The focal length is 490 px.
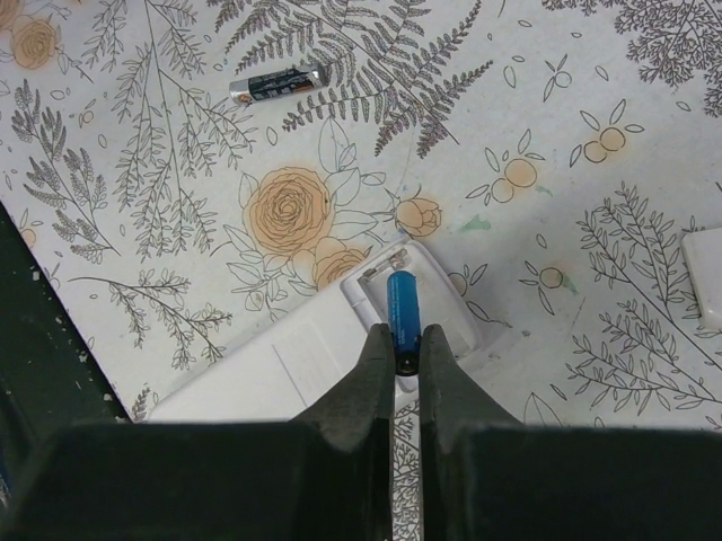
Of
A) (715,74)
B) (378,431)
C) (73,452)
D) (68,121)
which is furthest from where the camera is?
(68,121)

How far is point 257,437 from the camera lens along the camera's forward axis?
1.34 inches

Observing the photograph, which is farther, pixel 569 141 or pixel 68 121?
pixel 68 121

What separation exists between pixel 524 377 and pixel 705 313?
67mm

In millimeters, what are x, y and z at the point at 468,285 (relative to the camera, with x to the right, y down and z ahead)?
(42, 6, 188)

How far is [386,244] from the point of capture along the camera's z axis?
201mm

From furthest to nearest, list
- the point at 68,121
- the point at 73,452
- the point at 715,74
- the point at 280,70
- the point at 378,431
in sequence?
the point at 68,121 > the point at 280,70 > the point at 715,74 > the point at 378,431 > the point at 73,452

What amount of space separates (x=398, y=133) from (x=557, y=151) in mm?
65

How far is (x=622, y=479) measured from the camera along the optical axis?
0.097ft

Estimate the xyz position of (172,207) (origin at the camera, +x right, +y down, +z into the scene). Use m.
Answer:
(-0.086, -0.029, 0.233)

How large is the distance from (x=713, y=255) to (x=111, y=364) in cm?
25.2

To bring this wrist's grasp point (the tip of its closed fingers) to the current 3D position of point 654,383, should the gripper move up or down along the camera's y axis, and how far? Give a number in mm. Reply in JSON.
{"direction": "down", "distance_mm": 21}

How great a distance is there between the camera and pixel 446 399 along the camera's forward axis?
87 millimetres

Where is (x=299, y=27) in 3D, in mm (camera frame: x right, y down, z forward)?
(-27, -110, 226)

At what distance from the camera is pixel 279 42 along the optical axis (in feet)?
0.748

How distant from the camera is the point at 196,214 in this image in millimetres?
229

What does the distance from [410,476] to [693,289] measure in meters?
0.131

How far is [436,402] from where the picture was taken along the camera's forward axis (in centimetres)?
8.5

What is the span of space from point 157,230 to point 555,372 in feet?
0.605

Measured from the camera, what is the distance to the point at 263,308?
0.213m

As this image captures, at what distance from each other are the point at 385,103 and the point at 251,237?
82mm

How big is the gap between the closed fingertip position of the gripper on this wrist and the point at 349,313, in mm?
40

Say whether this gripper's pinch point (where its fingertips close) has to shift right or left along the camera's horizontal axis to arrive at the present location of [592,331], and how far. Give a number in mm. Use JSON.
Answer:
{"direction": "right", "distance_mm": 71}

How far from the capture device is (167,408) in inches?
7.90

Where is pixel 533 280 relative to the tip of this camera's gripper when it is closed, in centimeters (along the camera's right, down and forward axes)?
(5.1, -1.6, 3.3)

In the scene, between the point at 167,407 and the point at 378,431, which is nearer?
the point at 378,431

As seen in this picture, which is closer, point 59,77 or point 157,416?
point 157,416
